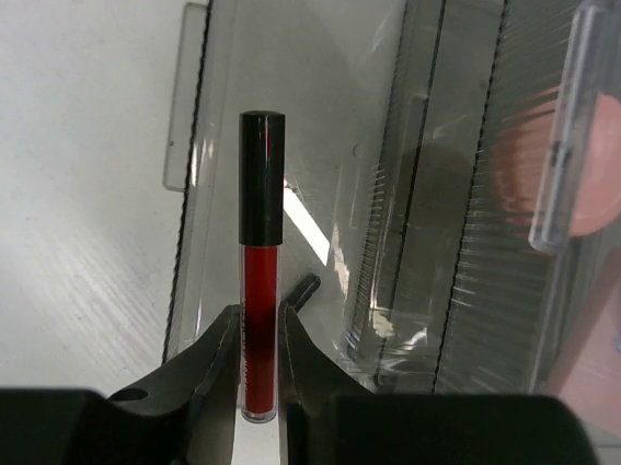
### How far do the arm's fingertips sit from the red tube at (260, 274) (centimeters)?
2.4 cm

